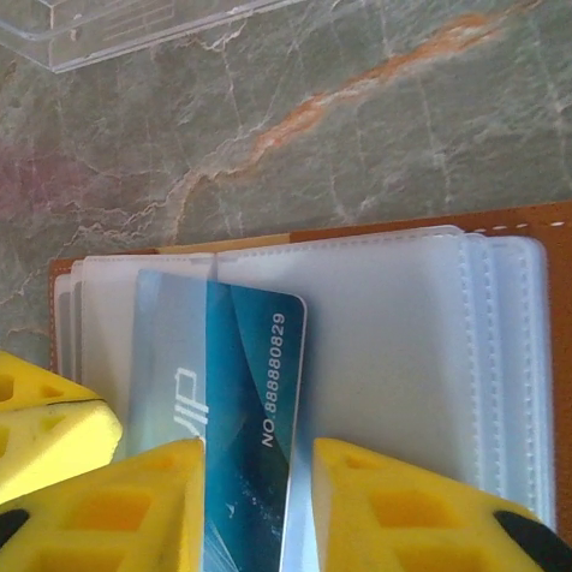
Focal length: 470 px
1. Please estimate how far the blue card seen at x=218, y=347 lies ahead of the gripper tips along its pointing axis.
About 0.019 m, forward only.
